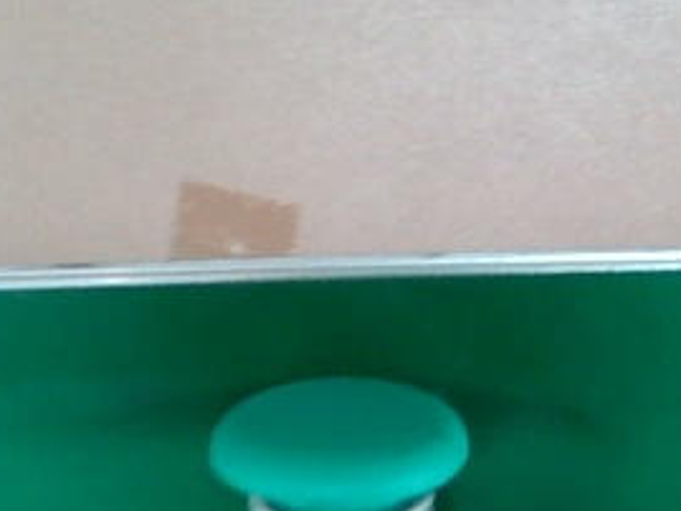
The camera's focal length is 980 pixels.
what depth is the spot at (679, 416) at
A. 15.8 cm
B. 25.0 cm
A
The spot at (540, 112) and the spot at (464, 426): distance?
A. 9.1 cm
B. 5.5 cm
A
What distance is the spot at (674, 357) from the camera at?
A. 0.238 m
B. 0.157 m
B
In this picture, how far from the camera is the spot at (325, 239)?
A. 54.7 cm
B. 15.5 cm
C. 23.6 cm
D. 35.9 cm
C
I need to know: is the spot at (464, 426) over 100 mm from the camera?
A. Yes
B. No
A
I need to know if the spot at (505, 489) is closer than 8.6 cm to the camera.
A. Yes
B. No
B
